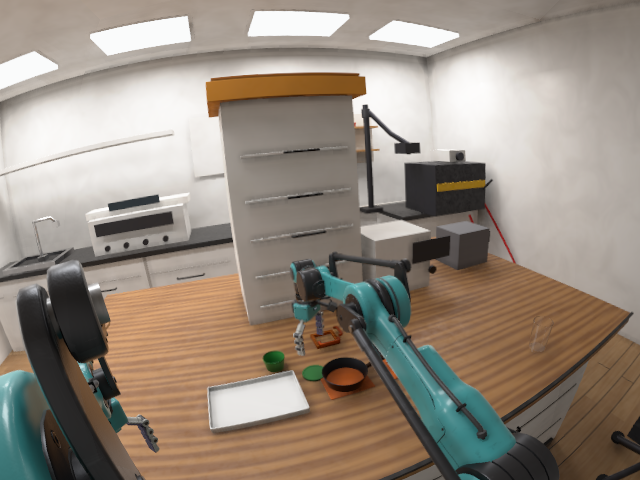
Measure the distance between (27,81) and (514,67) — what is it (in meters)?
5.453

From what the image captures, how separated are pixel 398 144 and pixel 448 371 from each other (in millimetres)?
3337

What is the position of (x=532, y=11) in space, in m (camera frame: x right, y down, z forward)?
(1.995, -2.145, 2.059)

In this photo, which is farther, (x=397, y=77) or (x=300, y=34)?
(x=397, y=77)

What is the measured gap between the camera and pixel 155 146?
11.038 feet

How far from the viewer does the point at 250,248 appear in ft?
4.306

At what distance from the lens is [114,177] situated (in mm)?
3281

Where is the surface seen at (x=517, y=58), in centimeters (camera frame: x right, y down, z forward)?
(213.6, -196.3, 268.8)

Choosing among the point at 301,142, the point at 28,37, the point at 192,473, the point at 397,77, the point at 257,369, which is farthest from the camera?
the point at 397,77

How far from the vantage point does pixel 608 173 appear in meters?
2.044

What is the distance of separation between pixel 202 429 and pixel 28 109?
4333mm

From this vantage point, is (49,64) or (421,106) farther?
(421,106)

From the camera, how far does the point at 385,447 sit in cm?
71.9

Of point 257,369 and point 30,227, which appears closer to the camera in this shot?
point 257,369

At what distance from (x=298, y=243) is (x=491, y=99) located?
327.5 cm

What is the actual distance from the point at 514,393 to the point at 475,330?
392 millimetres

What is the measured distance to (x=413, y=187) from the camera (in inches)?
143.26

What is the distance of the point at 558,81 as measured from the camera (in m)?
2.306

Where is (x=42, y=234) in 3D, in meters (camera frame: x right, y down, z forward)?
(-3.525, -0.070, 3.083)

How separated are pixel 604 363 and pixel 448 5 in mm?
3374

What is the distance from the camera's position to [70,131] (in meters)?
2.945

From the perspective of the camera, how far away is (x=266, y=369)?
42.89 inches

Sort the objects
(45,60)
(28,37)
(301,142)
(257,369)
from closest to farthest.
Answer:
(257,369) < (301,142) < (28,37) < (45,60)
